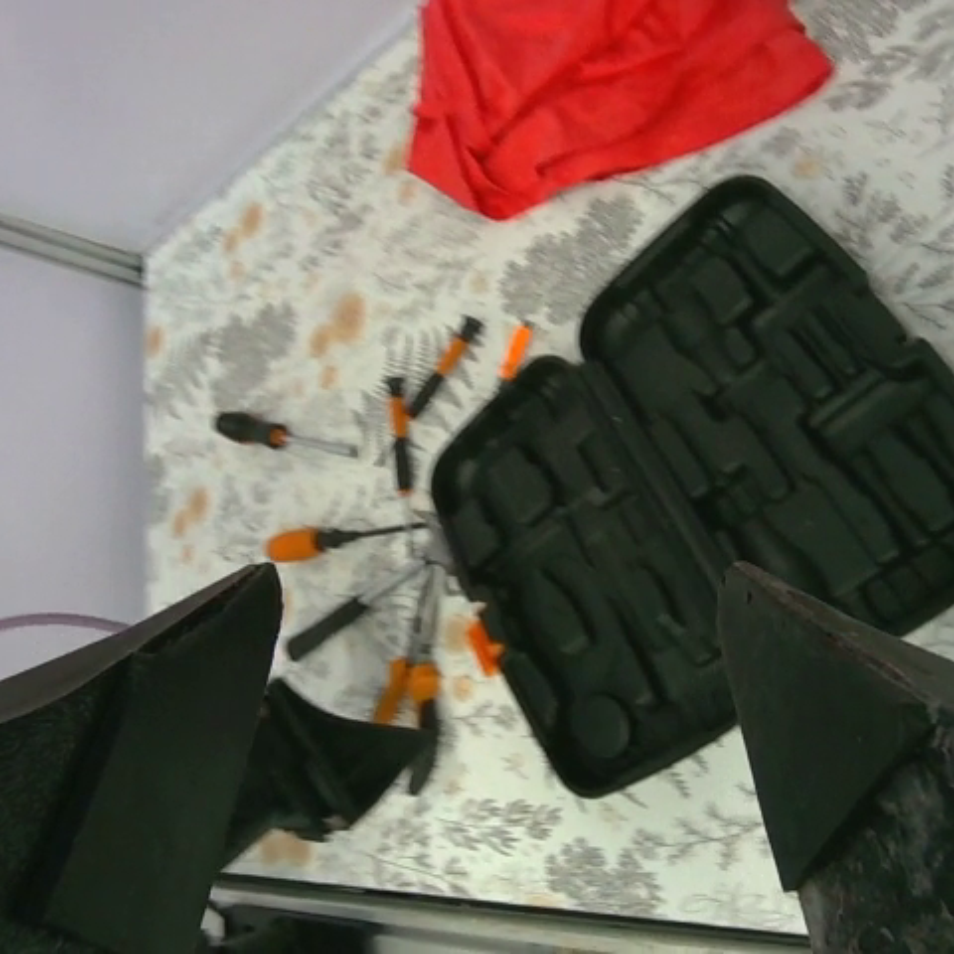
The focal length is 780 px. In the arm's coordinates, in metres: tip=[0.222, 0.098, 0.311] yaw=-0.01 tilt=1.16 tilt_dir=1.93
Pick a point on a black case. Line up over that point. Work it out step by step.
Black case: at (752, 412)
Spot straight below the gripper: (891, 595)
Error right in the picture ~ -0.062 m
Error up in the picture ~ 0.098 m
Picture right, in the arm's axes = (cos(yaw), sin(yaw)) = (cos(-0.01), sin(-0.01)) = (1.000, -0.010)
Picture up, in the arm's axes = (-sin(yaw), cos(yaw)) = (0.010, 1.000)
Move = error right * picture right + error up * picture up = -0.062 * (1.000, -0.010) + 0.098 * (0.010, 1.000) = (-0.061, 0.099) m
Goal = tip + move = (0.222, 0.098) + (-0.061, 0.099) = (0.161, 0.197) m
Distance to move = sqrt((-0.061)**2 + 0.099**2) = 0.116 m
Lined up to begin with (within 0.02 m)? 0.116 >= 0.02, so no
